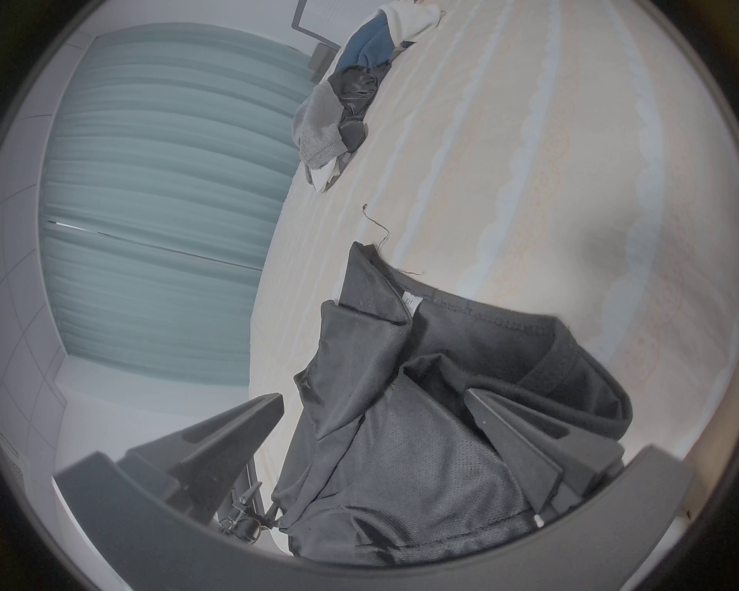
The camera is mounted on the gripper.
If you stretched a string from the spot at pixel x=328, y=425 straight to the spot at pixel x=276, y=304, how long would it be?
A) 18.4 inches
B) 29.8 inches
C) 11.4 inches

A

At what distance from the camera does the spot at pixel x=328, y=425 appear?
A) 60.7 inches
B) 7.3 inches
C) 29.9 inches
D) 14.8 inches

B

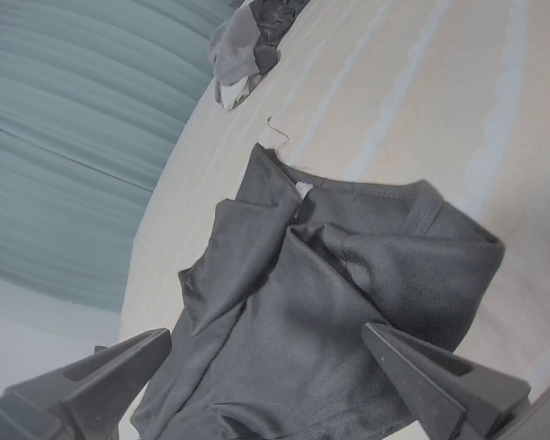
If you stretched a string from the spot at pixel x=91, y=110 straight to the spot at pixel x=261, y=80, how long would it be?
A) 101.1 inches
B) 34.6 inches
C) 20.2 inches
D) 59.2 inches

D

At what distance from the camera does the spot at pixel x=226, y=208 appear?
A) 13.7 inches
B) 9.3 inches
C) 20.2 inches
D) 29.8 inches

B

